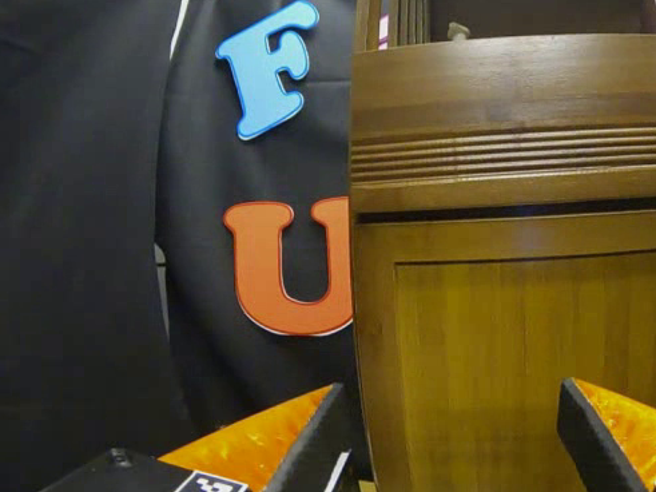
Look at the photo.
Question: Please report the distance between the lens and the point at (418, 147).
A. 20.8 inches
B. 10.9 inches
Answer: B.

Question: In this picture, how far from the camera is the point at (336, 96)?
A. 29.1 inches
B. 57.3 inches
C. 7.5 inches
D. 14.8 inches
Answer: A.

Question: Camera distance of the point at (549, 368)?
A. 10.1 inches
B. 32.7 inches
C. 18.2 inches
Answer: A.

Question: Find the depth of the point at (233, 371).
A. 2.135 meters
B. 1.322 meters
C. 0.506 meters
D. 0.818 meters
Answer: D.

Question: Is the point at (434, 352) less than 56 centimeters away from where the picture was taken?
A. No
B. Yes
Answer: B.

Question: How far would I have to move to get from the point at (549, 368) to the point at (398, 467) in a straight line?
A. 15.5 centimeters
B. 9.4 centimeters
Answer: A.

